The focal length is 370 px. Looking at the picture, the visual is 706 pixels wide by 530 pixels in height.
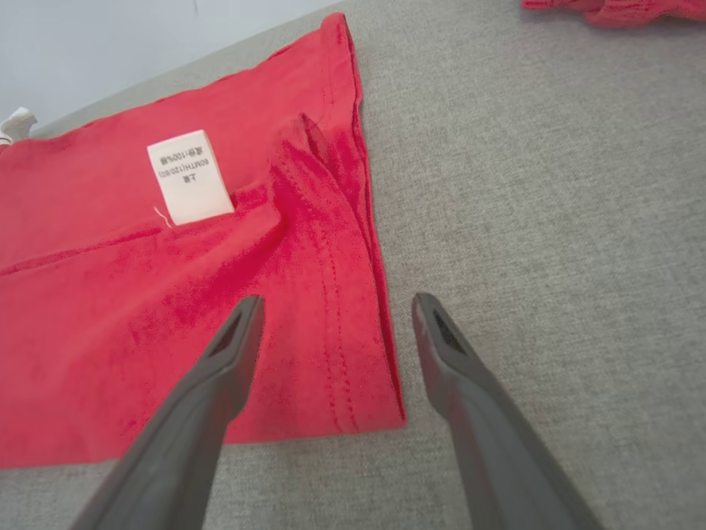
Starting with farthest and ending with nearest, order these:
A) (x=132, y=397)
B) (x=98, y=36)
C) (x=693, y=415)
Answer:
(x=98, y=36)
(x=132, y=397)
(x=693, y=415)

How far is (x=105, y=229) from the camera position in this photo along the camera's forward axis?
0.650 ft

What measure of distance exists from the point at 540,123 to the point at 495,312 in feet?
0.281

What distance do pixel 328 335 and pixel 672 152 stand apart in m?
0.137

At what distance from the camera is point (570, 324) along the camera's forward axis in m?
0.107

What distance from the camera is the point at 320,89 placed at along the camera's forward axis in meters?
0.212

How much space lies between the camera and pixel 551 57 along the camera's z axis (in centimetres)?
17.4

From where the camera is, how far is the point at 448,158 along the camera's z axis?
0.502 feet

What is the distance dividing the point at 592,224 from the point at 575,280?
23 mm

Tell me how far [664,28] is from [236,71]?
23.9 centimetres

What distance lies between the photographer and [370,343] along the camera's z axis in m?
0.119

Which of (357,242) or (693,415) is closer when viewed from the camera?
(693,415)

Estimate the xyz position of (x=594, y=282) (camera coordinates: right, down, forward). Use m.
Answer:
(0.073, 0.005, 0.112)

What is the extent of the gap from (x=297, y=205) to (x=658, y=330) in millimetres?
128

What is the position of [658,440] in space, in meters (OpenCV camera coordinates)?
(0.077, 0.044, 0.087)

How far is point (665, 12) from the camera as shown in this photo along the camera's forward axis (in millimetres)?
155

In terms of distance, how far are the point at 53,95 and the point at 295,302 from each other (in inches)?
22.60

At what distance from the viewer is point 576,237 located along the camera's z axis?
0.121 metres

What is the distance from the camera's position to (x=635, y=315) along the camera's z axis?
104mm

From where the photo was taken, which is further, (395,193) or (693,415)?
(395,193)

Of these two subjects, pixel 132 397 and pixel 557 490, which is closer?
pixel 557 490

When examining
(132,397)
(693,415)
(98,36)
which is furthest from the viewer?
(98,36)

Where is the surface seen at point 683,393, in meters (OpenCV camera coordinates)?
(0.086, 0.033, 0.091)
